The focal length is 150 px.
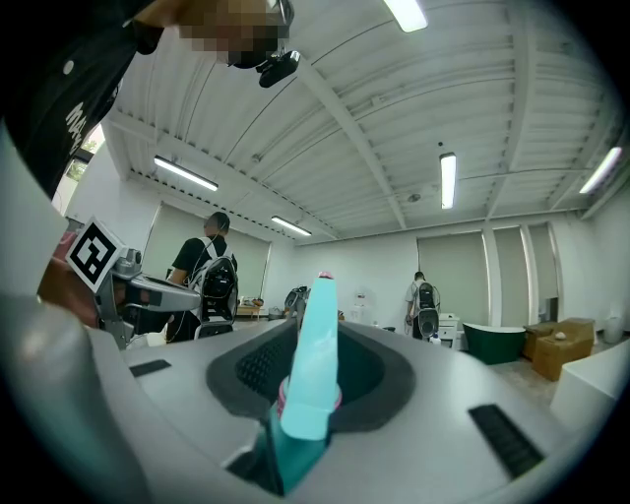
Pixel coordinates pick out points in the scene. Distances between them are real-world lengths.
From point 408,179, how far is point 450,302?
8.381 feet

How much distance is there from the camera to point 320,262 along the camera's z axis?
15.296ft

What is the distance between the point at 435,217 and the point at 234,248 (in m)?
5.210

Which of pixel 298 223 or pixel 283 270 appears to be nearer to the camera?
pixel 298 223

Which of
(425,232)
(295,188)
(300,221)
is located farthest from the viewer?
(300,221)

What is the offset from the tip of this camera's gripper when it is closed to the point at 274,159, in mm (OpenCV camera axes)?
(-613, -1359, 1829)

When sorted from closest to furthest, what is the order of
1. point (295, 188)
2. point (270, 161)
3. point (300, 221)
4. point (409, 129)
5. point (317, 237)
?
1. point (409, 129)
2. point (270, 161)
3. point (295, 188)
4. point (300, 221)
5. point (317, 237)

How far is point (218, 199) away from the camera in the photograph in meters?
3.127

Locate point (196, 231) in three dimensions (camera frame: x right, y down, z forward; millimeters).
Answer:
(-3158, -459, 3267)

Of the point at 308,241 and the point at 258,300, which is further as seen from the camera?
the point at 308,241

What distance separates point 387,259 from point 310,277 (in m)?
2.440

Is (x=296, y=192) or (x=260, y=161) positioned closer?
(x=260, y=161)

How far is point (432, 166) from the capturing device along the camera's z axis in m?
1.575

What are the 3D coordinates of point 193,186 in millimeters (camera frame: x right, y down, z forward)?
(-2729, -1392, 2588)

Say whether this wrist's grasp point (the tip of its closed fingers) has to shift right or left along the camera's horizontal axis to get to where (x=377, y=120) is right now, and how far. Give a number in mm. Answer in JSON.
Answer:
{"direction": "right", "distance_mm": 642}

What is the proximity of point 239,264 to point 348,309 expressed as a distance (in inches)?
131.84

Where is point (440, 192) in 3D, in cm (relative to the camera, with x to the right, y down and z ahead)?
(209.0, -96.0, 198.6)

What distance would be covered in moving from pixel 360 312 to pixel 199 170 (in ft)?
14.263

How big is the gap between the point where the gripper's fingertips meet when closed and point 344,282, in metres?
4.007

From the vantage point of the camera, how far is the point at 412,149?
4.651ft

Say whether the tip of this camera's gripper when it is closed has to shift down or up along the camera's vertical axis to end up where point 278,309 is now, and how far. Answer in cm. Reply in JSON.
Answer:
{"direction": "down", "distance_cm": 168.3}

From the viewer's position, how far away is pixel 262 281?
15.094ft

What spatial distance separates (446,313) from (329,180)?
3381mm

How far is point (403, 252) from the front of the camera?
3.169 meters

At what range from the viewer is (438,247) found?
2.733 metres

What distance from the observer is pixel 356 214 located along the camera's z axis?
3.211 m

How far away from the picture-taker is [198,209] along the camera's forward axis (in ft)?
10.486
